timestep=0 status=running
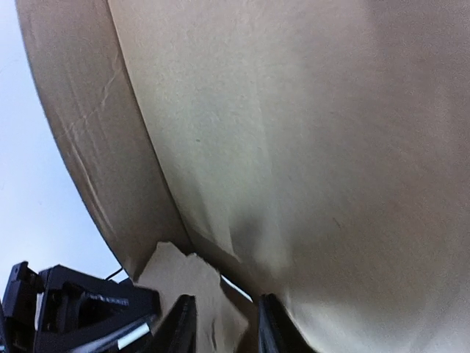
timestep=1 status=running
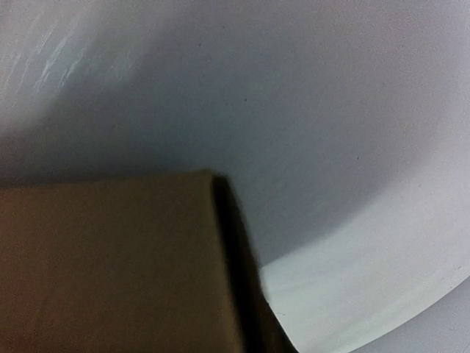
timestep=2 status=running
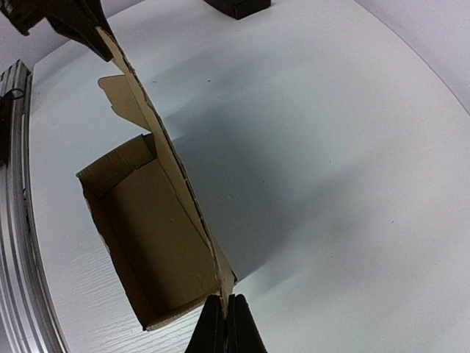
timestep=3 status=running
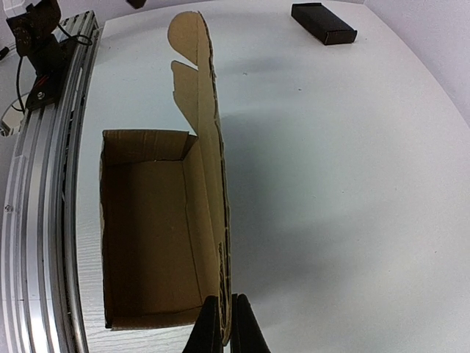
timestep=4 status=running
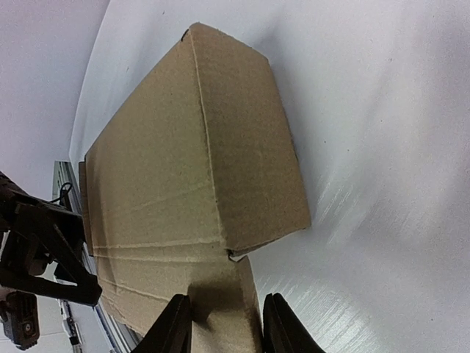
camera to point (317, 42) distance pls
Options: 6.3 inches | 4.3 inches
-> 4.3 inches
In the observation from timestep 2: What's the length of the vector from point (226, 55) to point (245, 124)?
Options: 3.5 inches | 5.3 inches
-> 5.3 inches
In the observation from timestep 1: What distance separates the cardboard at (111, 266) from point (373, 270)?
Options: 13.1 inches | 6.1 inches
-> 6.1 inches
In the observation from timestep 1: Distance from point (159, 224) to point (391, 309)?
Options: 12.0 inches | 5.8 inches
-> 12.0 inches
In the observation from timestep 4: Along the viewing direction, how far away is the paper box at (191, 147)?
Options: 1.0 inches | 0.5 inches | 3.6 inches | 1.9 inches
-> 3.6 inches
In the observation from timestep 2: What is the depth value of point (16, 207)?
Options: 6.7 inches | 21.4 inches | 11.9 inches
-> 11.9 inches
